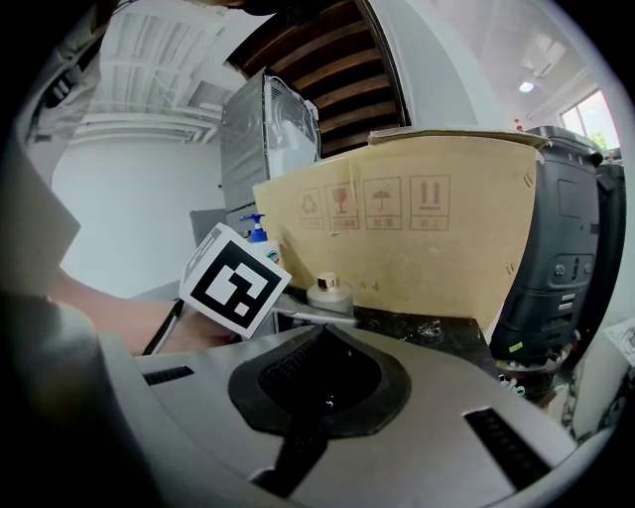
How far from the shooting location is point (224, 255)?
9.8cm

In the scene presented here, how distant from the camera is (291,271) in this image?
34.5cm

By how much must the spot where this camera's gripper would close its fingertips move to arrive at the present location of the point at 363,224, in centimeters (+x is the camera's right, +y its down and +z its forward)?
(6.7, -9.4, 10.7)

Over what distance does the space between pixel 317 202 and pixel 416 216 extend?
0.495 ft

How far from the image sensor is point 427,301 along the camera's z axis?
0.21 metres

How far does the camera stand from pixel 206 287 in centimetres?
9.1

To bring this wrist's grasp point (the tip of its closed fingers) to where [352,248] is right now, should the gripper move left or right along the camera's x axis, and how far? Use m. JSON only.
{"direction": "right", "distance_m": 0.056}

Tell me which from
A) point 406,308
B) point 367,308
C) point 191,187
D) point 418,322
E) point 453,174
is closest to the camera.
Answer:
point 453,174

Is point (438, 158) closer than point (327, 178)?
Yes

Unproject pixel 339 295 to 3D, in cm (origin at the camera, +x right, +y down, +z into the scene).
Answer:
(2.3, 5.7, 19.7)

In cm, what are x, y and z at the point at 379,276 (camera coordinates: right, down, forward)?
(9.3, 3.8, 23.4)

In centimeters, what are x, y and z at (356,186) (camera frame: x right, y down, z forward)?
(4.7, -9.3, 19.6)

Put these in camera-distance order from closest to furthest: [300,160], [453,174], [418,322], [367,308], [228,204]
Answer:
[453,174] → [418,322] → [367,308] → [300,160] → [228,204]

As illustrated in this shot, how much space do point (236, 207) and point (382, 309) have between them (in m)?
0.94

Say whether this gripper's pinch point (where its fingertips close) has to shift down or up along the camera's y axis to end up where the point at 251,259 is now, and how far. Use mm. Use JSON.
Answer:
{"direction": "up", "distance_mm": 48}

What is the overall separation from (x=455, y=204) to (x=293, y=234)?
0.889 ft

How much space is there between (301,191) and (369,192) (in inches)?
4.66

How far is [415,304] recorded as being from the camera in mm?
220

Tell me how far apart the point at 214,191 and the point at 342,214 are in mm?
2609

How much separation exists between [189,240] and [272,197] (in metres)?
2.23

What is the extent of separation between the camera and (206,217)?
1.77 metres

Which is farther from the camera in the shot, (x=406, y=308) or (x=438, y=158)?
(x=406, y=308)

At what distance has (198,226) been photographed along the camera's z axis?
5.492 ft

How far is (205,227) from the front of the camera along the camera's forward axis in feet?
5.77

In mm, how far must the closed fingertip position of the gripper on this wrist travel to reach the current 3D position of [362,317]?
176

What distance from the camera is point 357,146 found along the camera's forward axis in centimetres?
159.4

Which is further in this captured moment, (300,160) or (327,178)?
(300,160)
